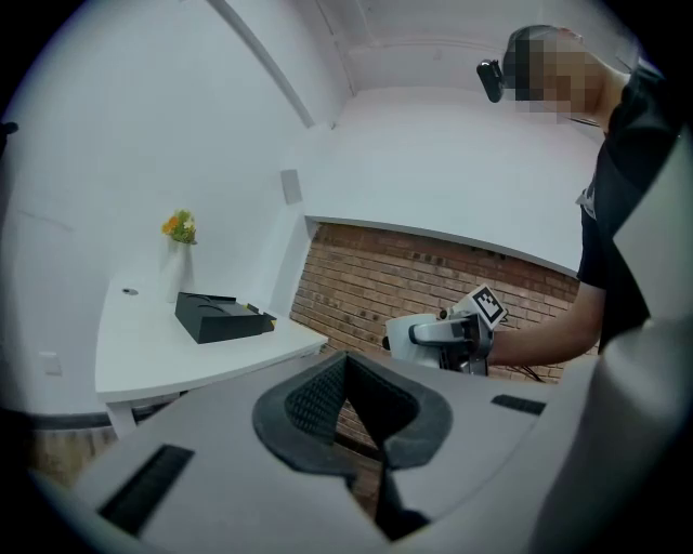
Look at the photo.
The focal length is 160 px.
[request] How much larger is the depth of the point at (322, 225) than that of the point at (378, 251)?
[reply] Approximately 17.8 cm.
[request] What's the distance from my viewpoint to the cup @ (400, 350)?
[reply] The camera is 20.3 cm from the cup @ (400, 350).
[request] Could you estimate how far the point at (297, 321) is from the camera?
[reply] It's 107.7 cm away.
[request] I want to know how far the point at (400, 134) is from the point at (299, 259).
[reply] I get 114.7 cm.
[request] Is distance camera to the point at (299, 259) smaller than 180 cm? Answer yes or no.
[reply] yes
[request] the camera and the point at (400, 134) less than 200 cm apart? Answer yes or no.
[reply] yes
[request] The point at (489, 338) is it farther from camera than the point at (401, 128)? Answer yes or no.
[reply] no
